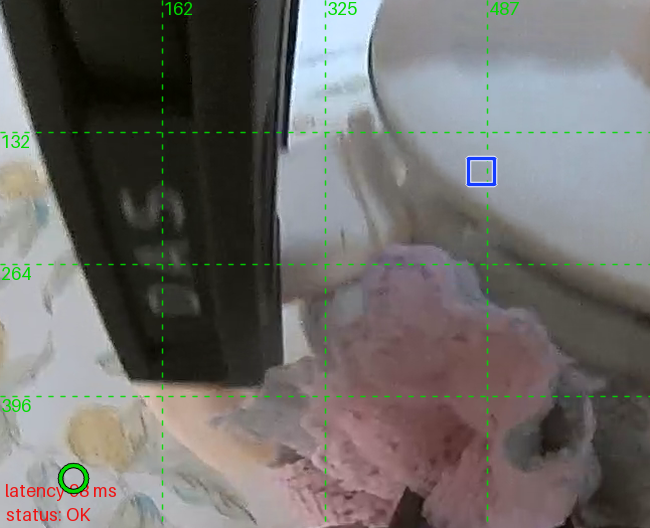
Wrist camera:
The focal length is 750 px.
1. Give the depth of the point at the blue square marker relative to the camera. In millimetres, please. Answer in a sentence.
The point at the blue square marker lies at roughly 116 millimeters from the camera.
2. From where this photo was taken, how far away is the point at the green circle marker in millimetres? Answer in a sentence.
The camera is separated from the point at the green circle marker by 278 millimeters.
